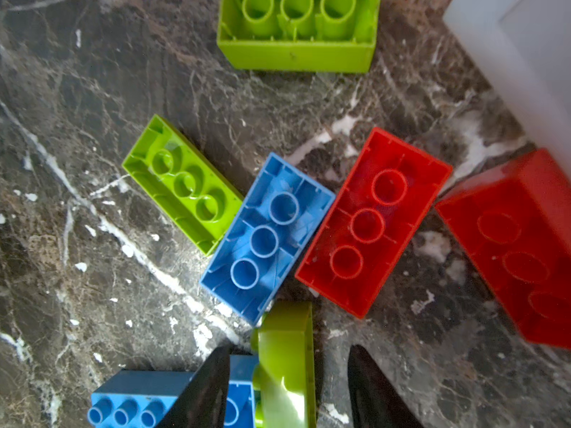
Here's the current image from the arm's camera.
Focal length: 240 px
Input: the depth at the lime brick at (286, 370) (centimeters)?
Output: 9.4 centimeters.
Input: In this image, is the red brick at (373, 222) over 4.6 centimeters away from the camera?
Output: Yes.
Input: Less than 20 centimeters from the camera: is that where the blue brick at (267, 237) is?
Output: Yes.
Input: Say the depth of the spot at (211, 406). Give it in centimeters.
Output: 7.4 centimeters.
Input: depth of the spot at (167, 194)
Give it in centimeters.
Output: 12.6 centimeters.
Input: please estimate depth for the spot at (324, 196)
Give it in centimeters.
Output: 10.4 centimeters.
